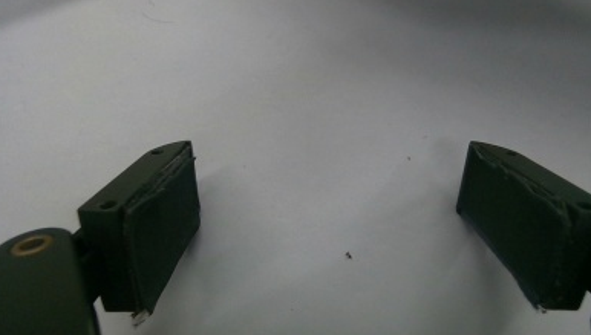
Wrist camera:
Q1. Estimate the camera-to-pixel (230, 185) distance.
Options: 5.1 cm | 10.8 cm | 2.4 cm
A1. 10.8 cm

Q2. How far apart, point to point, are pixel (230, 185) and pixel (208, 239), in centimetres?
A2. 1.8 cm

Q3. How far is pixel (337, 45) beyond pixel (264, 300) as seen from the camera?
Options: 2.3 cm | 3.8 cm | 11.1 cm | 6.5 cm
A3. 3.8 cm

